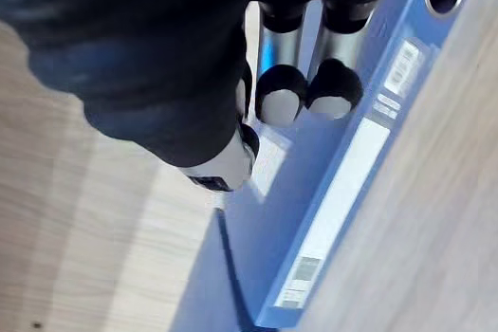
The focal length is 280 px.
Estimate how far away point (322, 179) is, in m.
0.187
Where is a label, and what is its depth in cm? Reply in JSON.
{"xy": [371, 136], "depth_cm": 17.9}
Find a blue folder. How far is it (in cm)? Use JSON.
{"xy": [407, 27], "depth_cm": 15.9}
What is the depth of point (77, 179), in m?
0.387
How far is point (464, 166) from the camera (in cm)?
13.6
